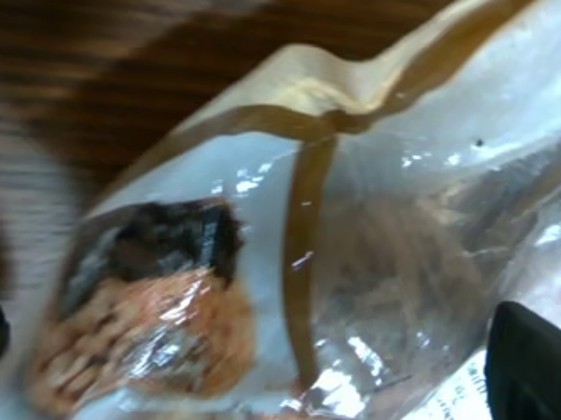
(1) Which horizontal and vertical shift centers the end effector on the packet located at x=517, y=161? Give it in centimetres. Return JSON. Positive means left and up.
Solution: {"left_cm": -5.4, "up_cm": 2.2}
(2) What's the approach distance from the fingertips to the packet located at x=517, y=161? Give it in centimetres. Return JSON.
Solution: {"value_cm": 2.1}
